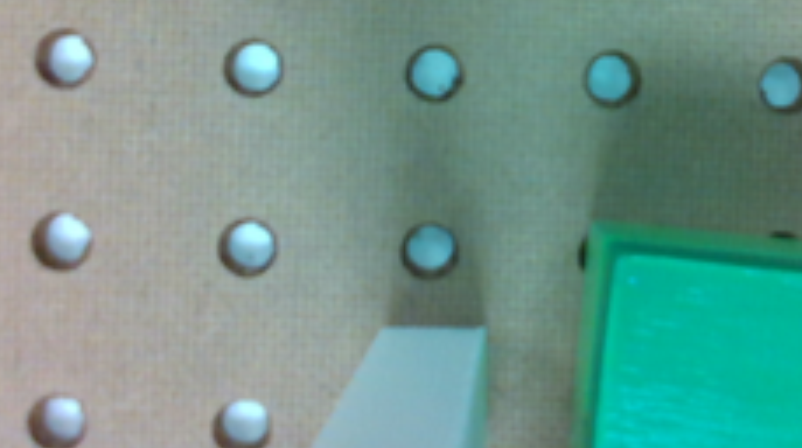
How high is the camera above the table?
~15.4 centimeters
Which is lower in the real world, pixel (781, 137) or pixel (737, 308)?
pixel (781, 137)
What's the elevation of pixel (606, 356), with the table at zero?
~3.2 centimeters
